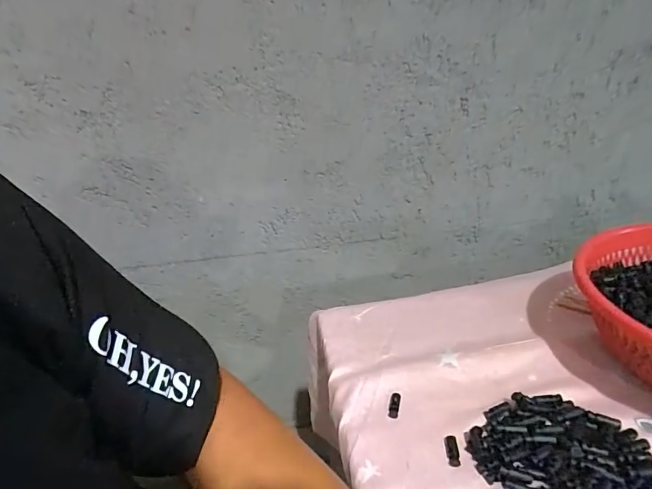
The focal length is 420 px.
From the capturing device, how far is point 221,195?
742 mm

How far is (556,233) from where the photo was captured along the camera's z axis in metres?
0.870

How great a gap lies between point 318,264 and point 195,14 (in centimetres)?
47.0

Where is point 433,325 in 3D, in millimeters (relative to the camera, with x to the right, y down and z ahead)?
(129, 98, 514)

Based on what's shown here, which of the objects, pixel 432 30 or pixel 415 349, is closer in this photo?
pixel 415 349

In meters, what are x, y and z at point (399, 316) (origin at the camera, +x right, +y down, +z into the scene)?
(0.091, 0.090, 0.531)

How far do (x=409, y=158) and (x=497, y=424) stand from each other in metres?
0.495

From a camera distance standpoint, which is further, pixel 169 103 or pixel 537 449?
pixel 169 103

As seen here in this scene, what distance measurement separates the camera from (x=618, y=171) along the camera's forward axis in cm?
82.1

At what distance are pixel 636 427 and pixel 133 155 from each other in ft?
2.413

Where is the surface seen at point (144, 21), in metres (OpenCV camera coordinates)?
(-0.261, -0.320, 0.591)

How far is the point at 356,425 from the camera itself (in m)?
0.396

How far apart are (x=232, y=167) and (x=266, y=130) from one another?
88 millimetres

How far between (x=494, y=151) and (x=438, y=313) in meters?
0.380

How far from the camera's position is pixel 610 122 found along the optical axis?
2.561 ft

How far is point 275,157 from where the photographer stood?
2.366 feet

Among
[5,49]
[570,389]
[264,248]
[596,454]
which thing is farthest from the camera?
[264,248]

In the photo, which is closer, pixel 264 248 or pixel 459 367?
pixel 459 367

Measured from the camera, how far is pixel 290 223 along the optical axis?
2.562 feet

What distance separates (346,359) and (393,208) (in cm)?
38.3

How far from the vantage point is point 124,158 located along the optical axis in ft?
2.267

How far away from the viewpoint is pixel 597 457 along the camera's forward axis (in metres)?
0.342

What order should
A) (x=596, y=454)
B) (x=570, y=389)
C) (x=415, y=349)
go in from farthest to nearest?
(x=415, y=349) → (x=570, y=389) → (x=596, y=454)
